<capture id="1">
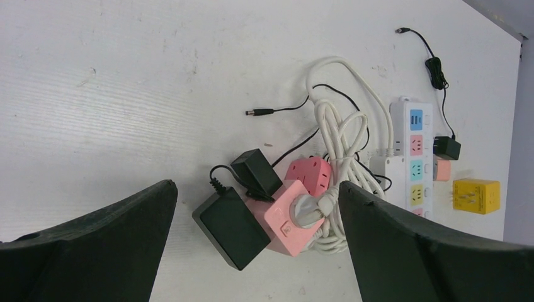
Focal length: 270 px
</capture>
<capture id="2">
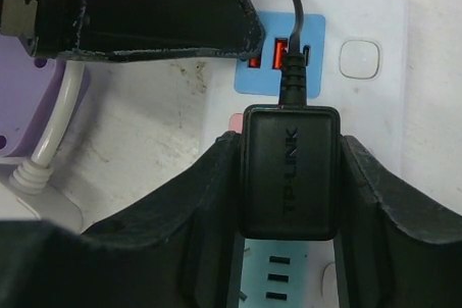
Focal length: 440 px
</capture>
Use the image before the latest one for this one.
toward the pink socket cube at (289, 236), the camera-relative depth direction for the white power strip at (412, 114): closer
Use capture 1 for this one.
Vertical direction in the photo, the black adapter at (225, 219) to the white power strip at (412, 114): up.
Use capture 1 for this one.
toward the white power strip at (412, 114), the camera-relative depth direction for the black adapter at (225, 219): farther
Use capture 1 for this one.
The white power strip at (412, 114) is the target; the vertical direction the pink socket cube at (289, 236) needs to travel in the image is up.
